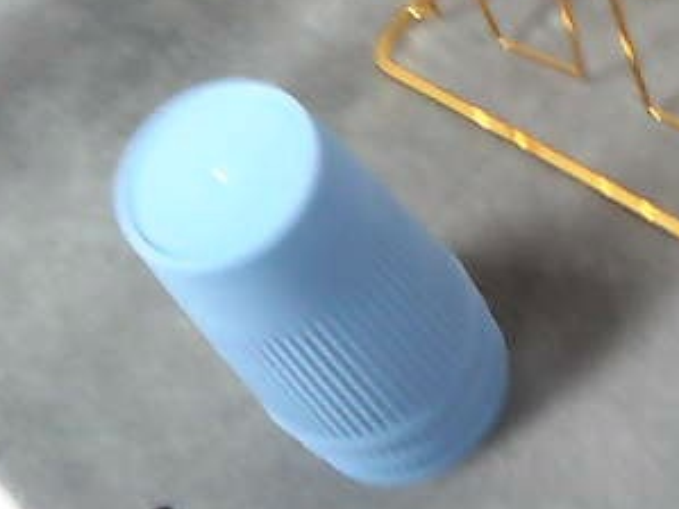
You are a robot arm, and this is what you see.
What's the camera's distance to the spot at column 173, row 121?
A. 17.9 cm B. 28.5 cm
B.
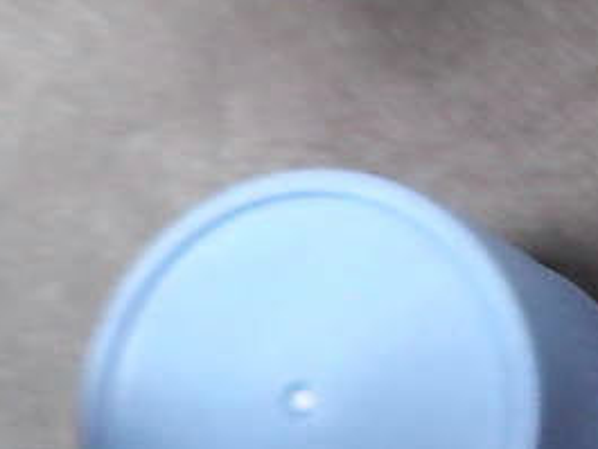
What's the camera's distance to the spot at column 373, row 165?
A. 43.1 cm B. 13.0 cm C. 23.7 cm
C.
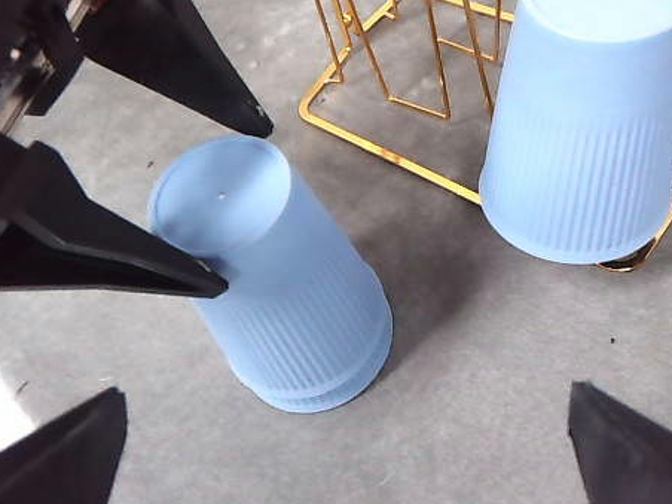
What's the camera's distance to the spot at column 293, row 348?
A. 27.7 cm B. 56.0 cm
A.
